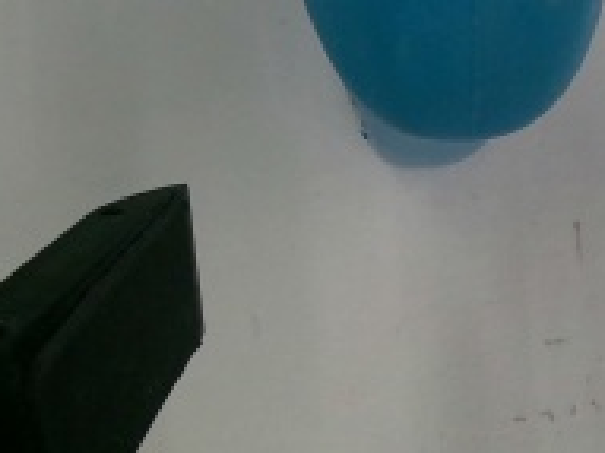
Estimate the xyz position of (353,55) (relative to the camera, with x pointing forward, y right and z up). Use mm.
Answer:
(107, 8, 27)

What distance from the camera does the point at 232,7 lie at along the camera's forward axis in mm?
260

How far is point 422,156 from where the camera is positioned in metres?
0.25

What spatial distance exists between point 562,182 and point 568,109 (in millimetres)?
28

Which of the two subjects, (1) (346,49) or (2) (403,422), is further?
(2) (403,422)

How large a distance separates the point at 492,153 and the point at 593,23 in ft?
0.48

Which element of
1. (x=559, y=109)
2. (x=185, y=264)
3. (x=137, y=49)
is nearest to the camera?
(x=185, y=264)

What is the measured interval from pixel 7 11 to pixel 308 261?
0.14 metres

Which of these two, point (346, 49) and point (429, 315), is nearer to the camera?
point (346, 49)

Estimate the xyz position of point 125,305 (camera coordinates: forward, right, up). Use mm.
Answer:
(84, -20, -9)

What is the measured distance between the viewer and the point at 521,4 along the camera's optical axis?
0.10m

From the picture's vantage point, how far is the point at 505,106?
10.8 centimetres

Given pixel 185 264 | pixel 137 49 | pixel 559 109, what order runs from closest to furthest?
pixel 185 264 < pixel 559 109 < pixel 137 49

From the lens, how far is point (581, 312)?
0.25 meters

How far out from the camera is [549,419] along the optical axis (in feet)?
0.82

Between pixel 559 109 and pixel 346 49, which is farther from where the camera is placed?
pixel 559 109

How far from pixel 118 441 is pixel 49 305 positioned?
1.9 centimetres

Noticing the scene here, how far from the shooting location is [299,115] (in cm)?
25.9

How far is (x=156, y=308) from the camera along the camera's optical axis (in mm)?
92

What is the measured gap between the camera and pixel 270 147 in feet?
0.85

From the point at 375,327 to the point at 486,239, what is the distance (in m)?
0.05

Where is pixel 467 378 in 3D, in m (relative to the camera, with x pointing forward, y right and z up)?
(0.255, 0.062, -0.057)

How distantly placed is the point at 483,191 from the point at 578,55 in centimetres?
14.7
